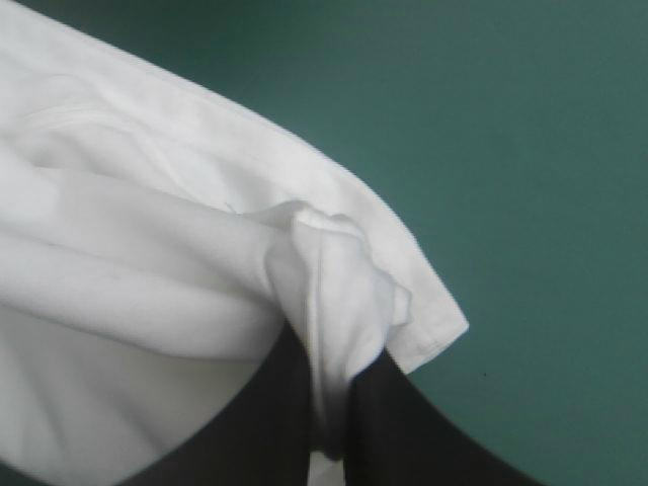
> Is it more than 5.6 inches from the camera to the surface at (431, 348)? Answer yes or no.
yes
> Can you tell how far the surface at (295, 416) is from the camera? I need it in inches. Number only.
3.2
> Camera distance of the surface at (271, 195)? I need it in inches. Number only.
7.9
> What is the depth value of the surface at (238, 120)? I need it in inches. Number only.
8.3
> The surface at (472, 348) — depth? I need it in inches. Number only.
8.6
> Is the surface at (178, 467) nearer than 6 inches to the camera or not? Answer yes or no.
yes
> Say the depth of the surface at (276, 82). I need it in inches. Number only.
9.1
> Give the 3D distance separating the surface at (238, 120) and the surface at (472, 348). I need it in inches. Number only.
5.5
